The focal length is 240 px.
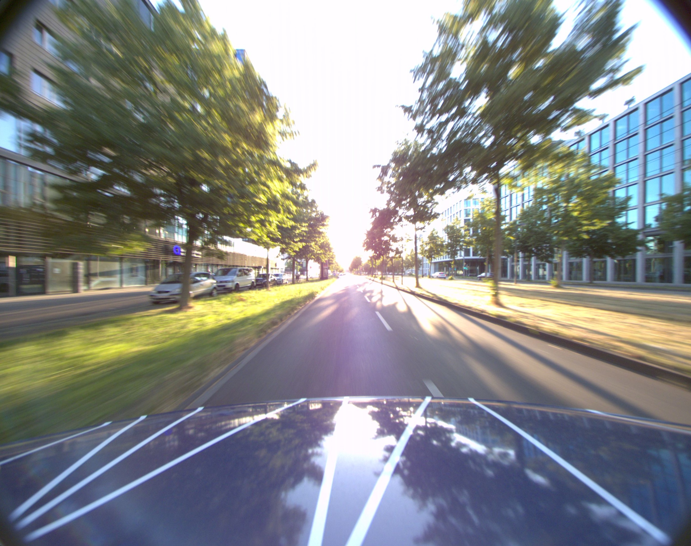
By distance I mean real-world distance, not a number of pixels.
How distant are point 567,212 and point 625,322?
15.7 m

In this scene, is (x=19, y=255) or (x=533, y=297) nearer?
(x=533, y=297)

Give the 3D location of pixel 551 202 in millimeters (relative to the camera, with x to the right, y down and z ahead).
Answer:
(16107, -5780, 19132)

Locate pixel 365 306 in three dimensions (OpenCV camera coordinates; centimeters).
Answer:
(87, 144, 1134)

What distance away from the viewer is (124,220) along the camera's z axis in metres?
6.86

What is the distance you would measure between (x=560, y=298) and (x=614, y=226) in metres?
25.8

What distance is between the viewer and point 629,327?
251 inches

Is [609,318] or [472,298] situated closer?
[609,318]

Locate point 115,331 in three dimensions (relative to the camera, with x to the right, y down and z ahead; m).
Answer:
(-6.18, 1.49, 6.47)

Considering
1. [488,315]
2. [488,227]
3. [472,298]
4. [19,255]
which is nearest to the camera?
[488,315]

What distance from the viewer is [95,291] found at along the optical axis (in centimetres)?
1878

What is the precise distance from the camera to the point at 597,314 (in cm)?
805

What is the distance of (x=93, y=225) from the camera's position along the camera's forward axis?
624 centimetres

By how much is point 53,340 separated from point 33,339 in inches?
25.9

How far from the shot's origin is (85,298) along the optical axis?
14.9 meters

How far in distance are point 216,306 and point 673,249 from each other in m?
49.6

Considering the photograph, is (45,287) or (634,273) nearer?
(45,287)

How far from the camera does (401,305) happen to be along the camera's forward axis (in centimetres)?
1147

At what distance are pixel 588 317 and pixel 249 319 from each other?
10959mm

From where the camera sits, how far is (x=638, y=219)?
33.3 m

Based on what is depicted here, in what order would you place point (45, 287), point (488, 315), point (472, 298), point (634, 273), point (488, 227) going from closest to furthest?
point (488, 315) → point (472, 298) → point (45, 287) → point (488, 227) → point (634, 273)

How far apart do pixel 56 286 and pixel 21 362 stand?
21.9m

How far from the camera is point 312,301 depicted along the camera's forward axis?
13703 mm
